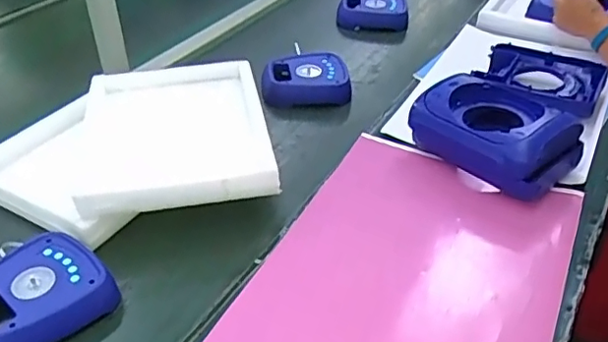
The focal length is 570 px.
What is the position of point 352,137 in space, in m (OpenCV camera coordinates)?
(0.089, -0.062, 1.050)

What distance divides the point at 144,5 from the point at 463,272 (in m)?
1.409

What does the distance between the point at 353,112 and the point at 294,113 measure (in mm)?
116

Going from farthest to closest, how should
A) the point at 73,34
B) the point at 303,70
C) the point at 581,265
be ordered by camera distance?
the point at 73,34, the point at 303,70, the point at 581,265

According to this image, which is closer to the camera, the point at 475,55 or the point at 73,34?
the point at 475,55

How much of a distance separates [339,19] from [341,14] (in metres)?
0.012

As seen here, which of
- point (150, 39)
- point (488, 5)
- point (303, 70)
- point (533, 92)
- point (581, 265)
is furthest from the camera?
point (150, 39)

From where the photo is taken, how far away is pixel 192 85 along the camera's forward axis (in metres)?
1.010

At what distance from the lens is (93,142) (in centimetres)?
89.5

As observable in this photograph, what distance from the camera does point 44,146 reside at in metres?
0.895

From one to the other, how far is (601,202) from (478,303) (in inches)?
10.68

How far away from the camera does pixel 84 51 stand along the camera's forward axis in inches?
64.38

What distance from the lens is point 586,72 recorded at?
105.8cm

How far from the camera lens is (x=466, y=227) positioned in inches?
33.45

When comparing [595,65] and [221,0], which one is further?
[221,0]

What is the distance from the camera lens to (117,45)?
105.1 centimetres

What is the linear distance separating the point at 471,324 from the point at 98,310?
1.533 feet

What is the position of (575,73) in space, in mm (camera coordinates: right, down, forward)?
(504, -182, 1069)

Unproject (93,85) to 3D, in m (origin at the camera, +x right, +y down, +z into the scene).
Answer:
(-0.357, -0.144, 0.975)

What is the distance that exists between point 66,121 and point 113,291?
1.112 ft

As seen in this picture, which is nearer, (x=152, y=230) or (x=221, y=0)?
(x=152, y=230)

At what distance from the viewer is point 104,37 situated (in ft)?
3.403

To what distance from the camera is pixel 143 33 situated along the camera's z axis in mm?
1891
